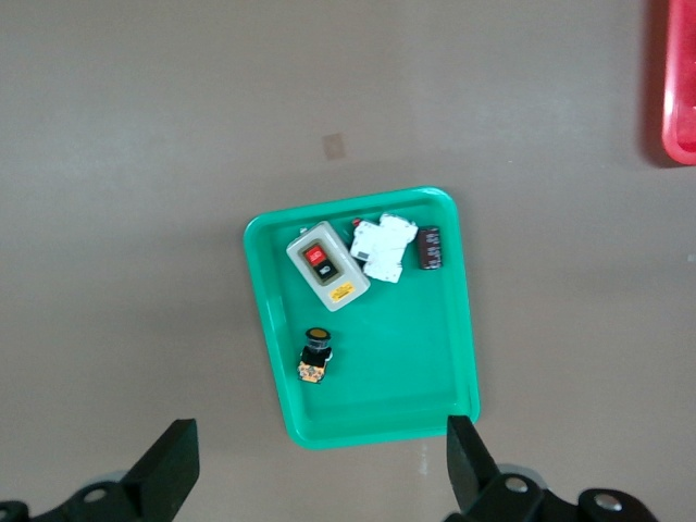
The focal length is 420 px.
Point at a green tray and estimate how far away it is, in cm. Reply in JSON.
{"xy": [402, 367], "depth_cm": 57.7}
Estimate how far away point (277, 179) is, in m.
0.531
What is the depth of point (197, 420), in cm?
62.0
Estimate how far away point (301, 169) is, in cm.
52.6
